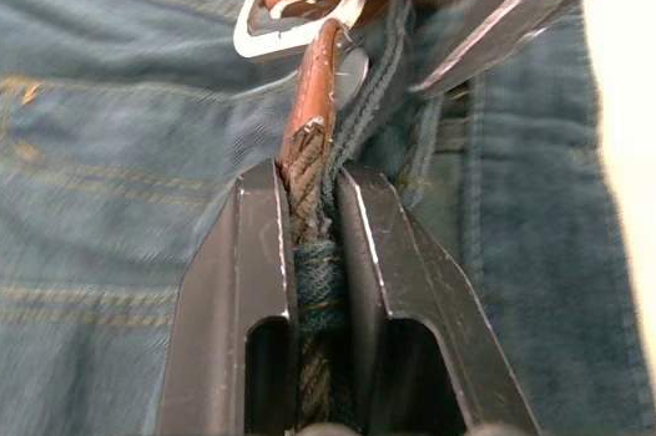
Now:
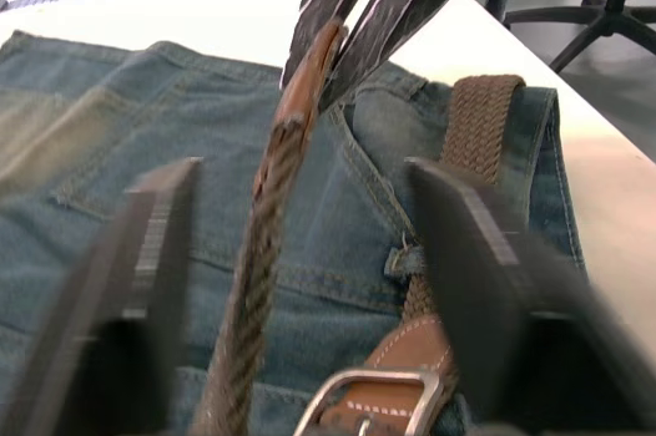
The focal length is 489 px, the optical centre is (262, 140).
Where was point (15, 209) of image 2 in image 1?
out of view
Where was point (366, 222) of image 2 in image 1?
out of view
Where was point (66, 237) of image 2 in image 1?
out of view
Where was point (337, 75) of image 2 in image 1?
moved
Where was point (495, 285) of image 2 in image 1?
on the gripper
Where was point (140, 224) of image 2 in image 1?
on the gripper
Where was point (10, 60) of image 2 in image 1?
out of view
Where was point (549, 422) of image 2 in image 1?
on the gripper
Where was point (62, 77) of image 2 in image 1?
out of view
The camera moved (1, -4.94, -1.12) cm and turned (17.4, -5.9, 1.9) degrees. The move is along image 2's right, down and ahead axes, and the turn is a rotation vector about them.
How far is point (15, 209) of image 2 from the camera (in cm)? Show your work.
Same point in image 1: out of view, so can't triangulate
Estimated depth: about 27.7 cm
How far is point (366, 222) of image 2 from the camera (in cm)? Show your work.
Same point in image 1: out of view, so can't triangulate
Estimated depth: about 23.0 cm
